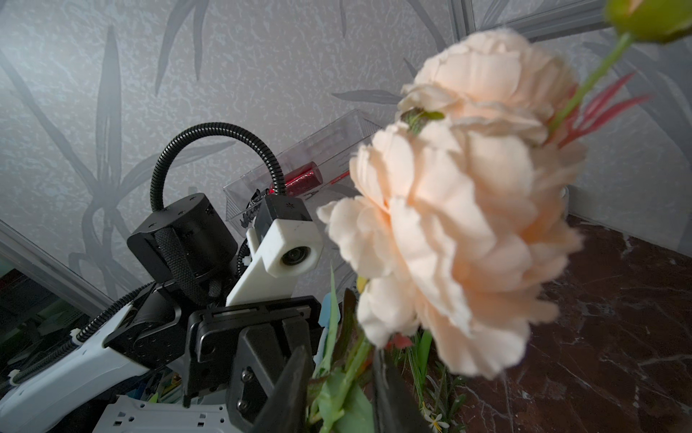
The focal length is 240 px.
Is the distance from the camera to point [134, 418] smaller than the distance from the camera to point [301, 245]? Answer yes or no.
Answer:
No.
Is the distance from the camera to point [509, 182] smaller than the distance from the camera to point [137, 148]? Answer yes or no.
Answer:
Yes.
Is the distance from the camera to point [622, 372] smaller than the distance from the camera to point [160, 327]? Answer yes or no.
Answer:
No.
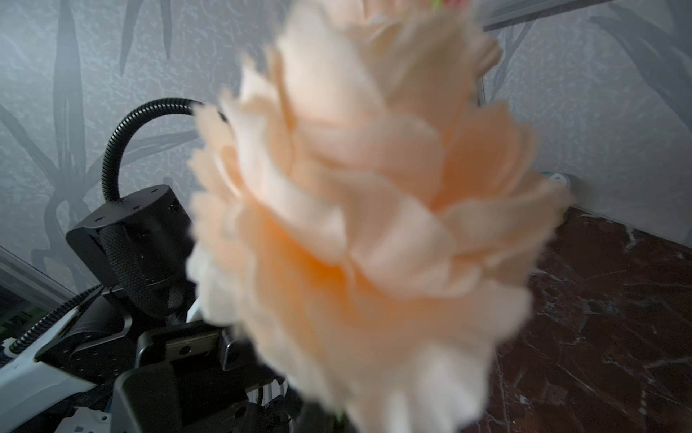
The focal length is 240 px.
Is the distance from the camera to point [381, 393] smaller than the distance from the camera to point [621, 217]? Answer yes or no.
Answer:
Yes.
